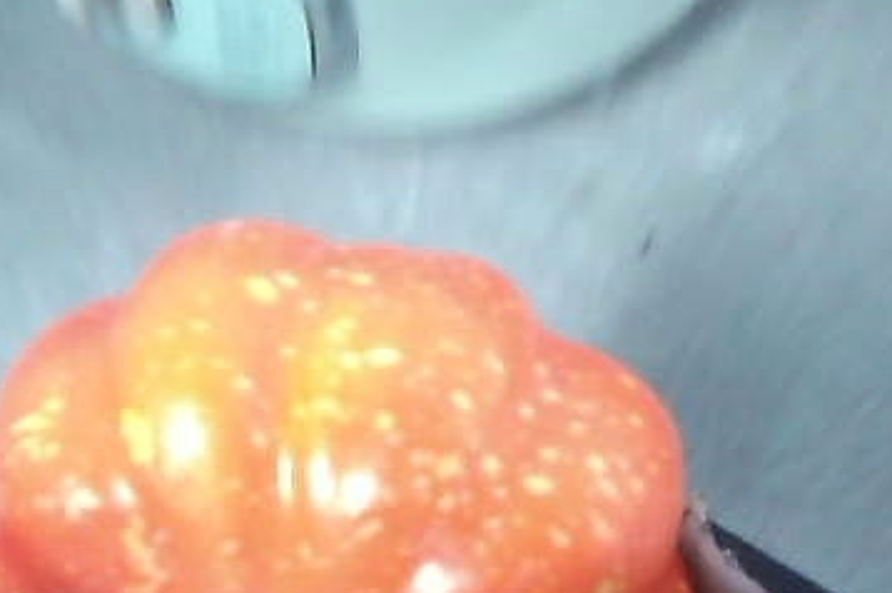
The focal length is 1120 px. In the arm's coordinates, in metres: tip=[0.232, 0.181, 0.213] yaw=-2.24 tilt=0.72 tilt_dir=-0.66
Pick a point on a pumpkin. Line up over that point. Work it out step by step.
Pumpkin: at (317, 581)
Going straight down, the gripper lands at: (322, 542)
Gap right in the image ≈ -0.001 m
Gap up in the image ≈ -0.008 m
Image right, in the arm's axes = (cos(yaw), sin(yaw)) = (cos(-2.24), sin(-2.24)) = (-0.620, -0.784)
Image up, in the arm's axes = (-sin(yaw), cos(yaw)) = (0.784, -0.620)
Move = gap right × image right + gap up × image up = -0.001 × (-0.620, -0.784) + (-0.008) × (0.784, -0.620) = (-0.006, 0.006) m
Goal = tip + move = (0.232, 0.181) + (-0.006, 0.006) = (0.226, 0.187) m
Length of the move = √((-0.006)² + 0.006²) = 0.008 m
Already lined up (within 0.02 m)? 0.008 < 0.02, so yes
